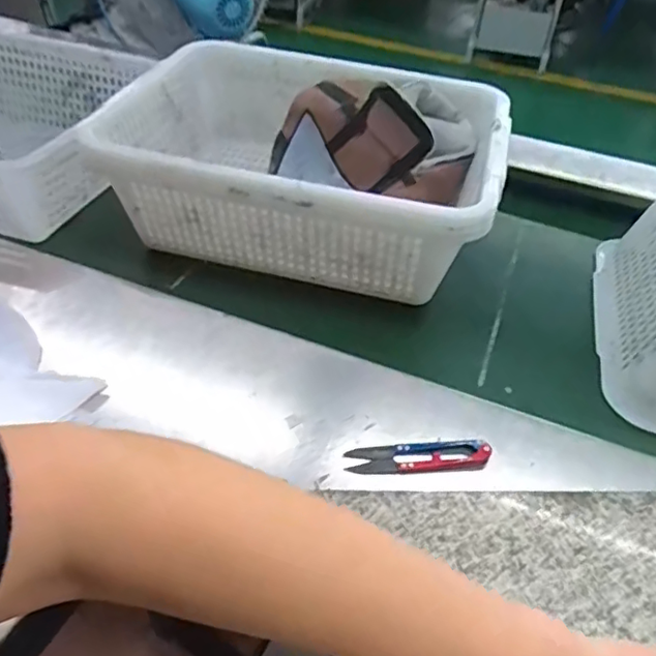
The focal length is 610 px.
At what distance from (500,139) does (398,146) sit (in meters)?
0.101

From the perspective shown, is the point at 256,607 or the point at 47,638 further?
the point at 47,638

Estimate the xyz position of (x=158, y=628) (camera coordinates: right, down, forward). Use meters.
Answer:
(-0.078, 0.139, 0.282)

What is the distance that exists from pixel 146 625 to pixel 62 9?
199.1cm

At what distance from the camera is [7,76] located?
855 millimetres

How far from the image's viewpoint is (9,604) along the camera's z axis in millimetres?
198

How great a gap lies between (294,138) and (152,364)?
30.1 cm

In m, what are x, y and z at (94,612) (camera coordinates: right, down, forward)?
(-0.102, 0.124, 0.265)

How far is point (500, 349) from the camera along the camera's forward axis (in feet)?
1.937

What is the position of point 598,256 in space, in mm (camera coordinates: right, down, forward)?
(320, -85, 723)

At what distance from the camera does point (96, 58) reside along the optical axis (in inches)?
29.90

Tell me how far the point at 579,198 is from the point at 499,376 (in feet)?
1.147

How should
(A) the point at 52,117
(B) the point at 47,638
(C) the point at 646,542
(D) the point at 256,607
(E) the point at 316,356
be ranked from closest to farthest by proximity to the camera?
(D) the point at 256,607, (B) the point at 47,638, (C) the point at 646,542, (E) the point at 316,356, (A) the point at 52,117

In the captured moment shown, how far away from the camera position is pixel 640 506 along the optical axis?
0.408m

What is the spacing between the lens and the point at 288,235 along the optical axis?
58.4 cm

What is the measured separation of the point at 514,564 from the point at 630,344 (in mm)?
286

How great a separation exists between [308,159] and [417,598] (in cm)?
53.4

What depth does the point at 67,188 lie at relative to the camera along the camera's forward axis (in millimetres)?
658

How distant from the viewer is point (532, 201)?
778mm

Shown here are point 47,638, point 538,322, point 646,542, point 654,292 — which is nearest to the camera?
point 47,638

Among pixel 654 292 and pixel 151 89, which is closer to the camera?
pixel 654 292

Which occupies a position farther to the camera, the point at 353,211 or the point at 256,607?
the point at 353,211

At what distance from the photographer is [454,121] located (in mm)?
717
